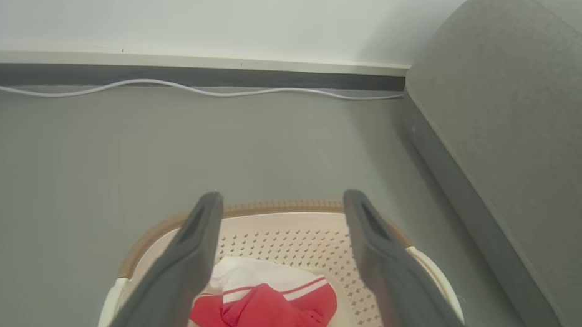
i need the depth for the point at <315, 99>
Roughly is fine. Answer in a sentence.
It's 69 cm away.
i need the depth for the point at <384, 204>
Roughly is fine. Answer in a sentence.
It's 55 cm away.
i need the depth for the point at <141, 261>
Roughly is fine. Answer in a sentence.
It's 26 cm away.
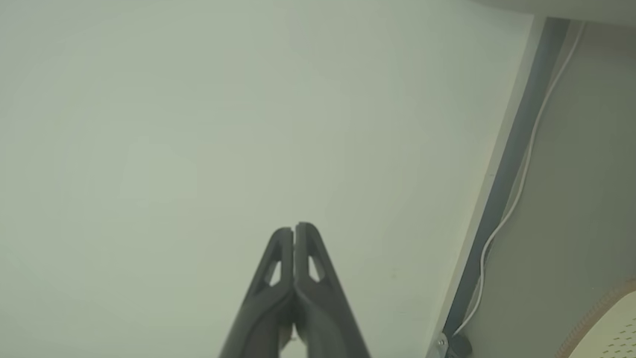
i need the depth for the point at <194, 354>
Roughly is fine. Answer in a sentence.
It's 88 cm away.
i need the depth for the point at <230, 246>
Roughly is fine. Answer in a sentence.
It's 75 cm away.
i need the depth for the point at <293, 112>
Roughly is fine. Answer in a sentence.
It's 65 cm away.
